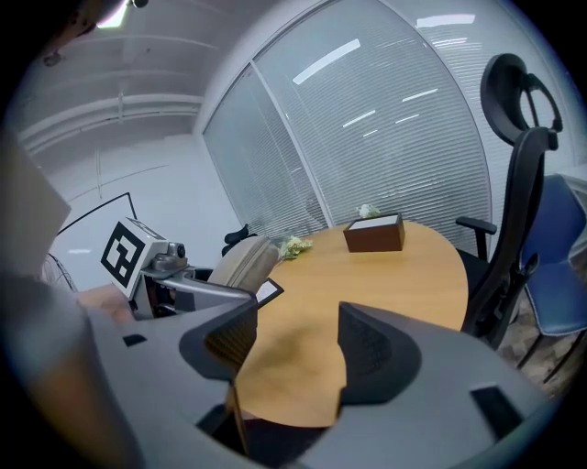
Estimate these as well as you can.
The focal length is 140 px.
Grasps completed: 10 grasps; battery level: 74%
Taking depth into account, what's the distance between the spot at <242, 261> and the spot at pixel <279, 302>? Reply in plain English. The Euclidean distance from the spot at <242, 261> to the spot at pixel <279, 302> measures 32.4 cm.
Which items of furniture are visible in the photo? A table and several chairs.
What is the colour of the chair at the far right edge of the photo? The chair at the far right edge is blue.
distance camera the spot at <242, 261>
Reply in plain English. Judging by eye, the spot at <242, 261> is 14.5 cm from the camera.
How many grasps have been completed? A total of 10 grasps have been completed.
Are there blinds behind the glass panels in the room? Yes, there are blinds behind the glass panels.
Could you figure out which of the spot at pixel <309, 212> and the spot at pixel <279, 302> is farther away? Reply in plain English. Ranking the spot at pixel <309, 212> and the spot at pixel <279, 302> by depth, the farther comes out as the spot at pixel <309, 212>.
